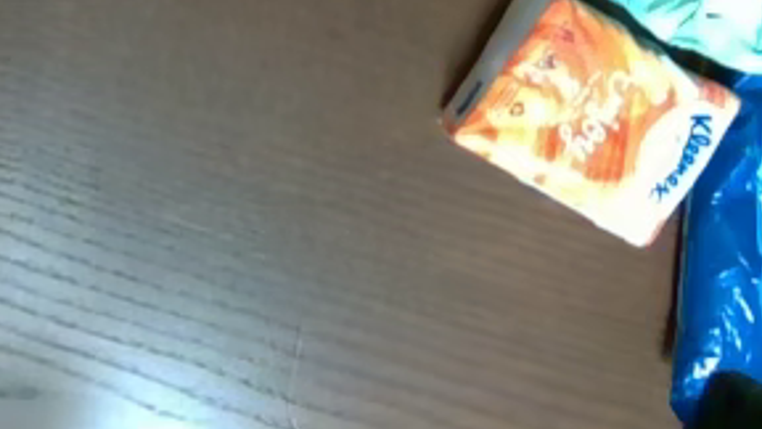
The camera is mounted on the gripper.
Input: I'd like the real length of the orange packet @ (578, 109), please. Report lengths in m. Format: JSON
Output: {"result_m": 0.072}
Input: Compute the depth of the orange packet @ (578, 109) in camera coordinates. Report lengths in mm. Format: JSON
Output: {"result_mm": 248}
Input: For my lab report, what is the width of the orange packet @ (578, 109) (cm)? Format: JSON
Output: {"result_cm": 5.1}
